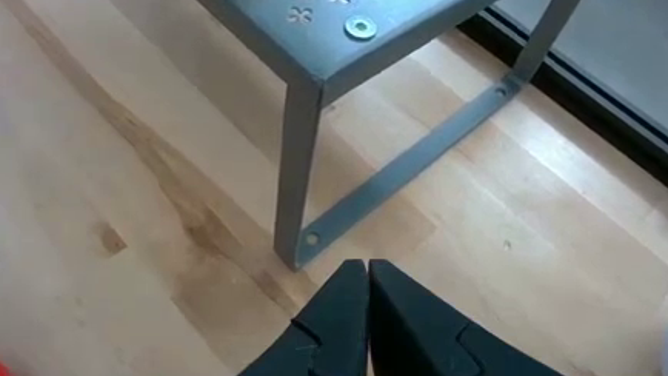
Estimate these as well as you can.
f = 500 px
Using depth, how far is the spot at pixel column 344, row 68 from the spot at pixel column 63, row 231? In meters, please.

Roughly 0.180 m

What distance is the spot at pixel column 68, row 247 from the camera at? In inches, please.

Roughly 9.5 in

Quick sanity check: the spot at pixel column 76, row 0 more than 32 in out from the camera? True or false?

False

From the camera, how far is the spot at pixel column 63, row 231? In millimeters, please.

Roughly 245 mm

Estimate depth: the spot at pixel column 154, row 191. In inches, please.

Roughly 10.4 in

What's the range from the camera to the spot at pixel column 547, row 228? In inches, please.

Roughly 11.3 in

